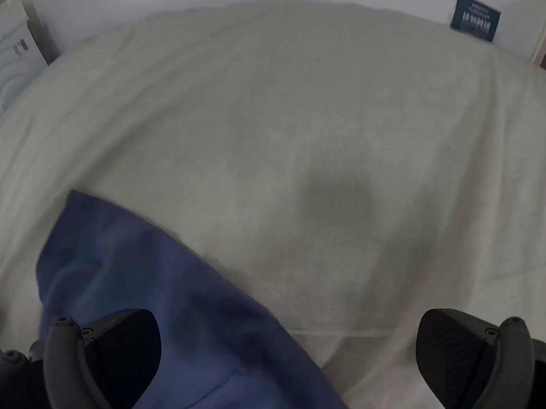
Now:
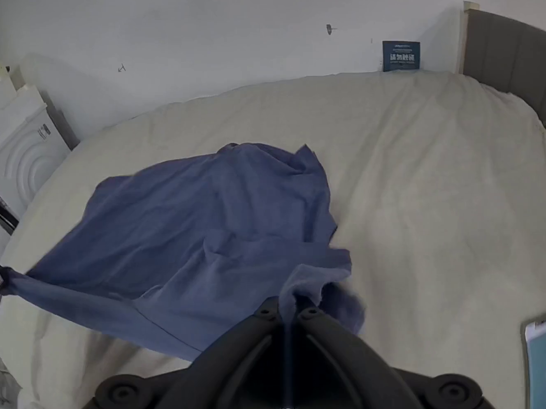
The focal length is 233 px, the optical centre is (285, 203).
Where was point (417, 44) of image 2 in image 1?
[497, 14]
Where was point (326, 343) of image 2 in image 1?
on the gripper
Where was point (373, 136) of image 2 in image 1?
[476, 110]
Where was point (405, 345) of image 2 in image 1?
out of view
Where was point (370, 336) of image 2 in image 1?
out of view
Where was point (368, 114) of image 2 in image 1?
[458, 71]
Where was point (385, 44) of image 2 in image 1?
out of view
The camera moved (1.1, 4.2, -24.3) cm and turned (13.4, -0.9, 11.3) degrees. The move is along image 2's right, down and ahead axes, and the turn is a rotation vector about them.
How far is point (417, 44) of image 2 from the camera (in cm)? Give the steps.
Same point in image 1: (497, 14)
Lens distortion: too large to triangulate
Estimated depth ≈ 74.7 cm
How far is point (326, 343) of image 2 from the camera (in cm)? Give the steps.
Same point in image 1: it moves with the camera, so can't triangulate
Estimated depth ≈ 6.9 cm
